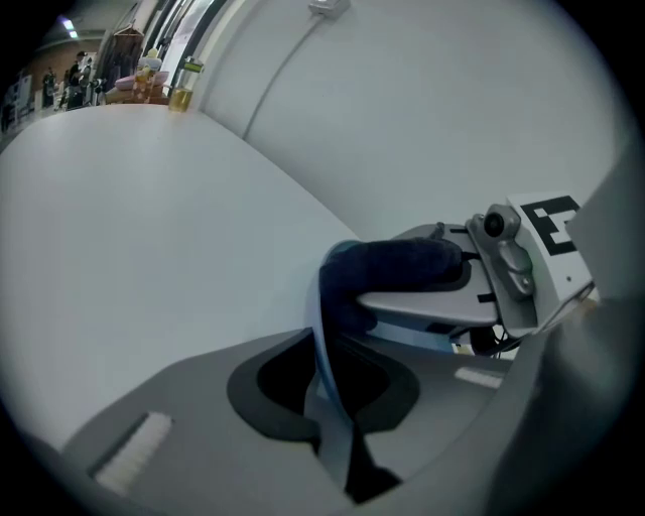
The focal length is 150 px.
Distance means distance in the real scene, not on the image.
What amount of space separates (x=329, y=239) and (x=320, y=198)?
20.6 cm

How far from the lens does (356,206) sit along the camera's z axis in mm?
409

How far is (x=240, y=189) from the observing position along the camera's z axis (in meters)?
0.214

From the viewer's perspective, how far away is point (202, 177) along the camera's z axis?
181mm

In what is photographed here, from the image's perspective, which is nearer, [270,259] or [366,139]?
[270,259]

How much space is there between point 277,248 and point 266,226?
0.038 metres

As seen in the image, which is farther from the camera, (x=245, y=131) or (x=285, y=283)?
(x=245, y=131)

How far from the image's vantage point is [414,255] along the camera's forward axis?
8.6cm

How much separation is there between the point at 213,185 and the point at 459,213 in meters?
0.557

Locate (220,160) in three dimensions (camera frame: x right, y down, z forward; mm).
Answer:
(-185, -174, 228)

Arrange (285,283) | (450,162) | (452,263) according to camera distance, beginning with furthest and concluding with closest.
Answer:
(450,162) → (285,283) → (452,263)

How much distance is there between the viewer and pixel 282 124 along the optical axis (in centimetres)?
35.0

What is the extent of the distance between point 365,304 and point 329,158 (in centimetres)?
39.9

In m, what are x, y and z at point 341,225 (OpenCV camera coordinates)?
(0.047, -0.063, 0.330)

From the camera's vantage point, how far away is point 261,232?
191 mm

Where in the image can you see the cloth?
(393, 264)

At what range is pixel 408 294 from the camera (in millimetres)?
92

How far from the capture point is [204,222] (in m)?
0.149
